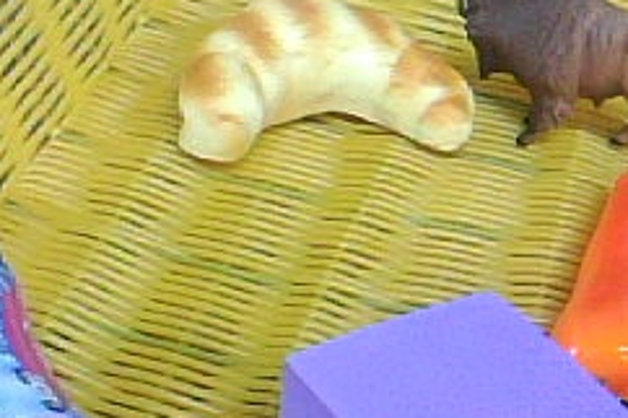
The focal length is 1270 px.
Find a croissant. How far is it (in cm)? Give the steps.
Location: (299, 55)
Endpoints: (182, 81), (451, 66)
Size in the image = √((451 - 182)² + (81 - 66)²) = 269 px
Actual size ≈ 10.1 cm
Distance = focal length · actual size / size in the image = 1270 · 10.1 / 269 = 47.7 cm
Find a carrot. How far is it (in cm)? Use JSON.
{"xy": [626, 325], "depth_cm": 34.6}
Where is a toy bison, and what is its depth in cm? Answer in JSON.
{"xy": [559, 40], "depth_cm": 45.8}
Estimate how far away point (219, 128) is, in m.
0.434
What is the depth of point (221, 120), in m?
0.433
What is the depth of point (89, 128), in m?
0.453
